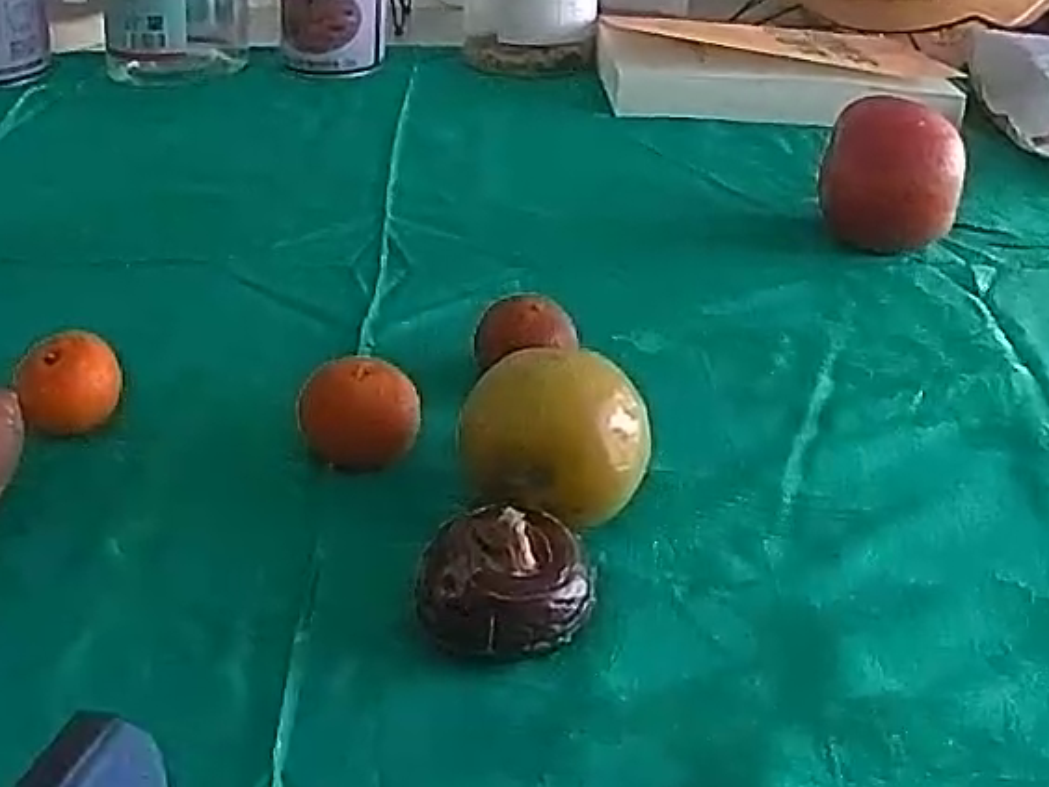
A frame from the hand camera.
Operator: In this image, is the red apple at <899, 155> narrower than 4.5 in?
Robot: yep
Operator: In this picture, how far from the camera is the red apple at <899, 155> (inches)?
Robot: 17 in
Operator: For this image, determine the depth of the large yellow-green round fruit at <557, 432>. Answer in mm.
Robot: 279 mm
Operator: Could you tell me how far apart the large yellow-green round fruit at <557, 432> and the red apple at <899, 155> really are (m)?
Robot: 0.23 m
